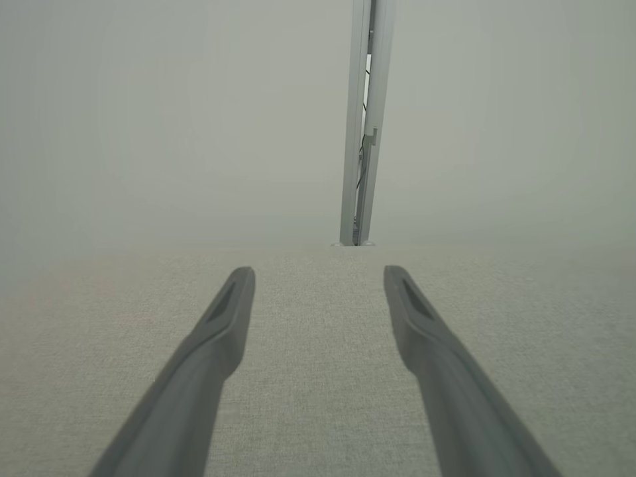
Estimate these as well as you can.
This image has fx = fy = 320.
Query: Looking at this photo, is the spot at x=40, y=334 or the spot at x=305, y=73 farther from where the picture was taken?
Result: the spot at x=305, y=73
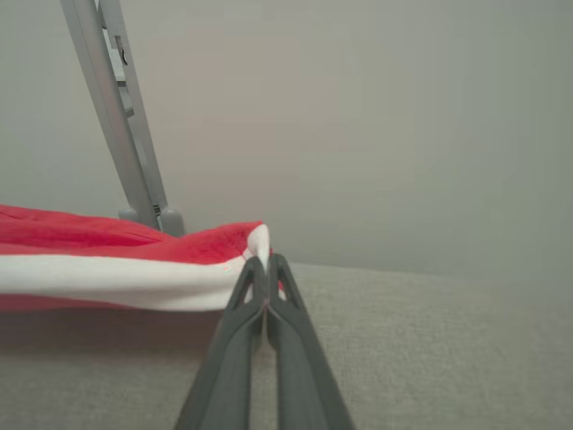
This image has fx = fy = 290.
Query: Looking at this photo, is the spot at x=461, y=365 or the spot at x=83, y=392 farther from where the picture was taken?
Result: the spot at x=461, y=365
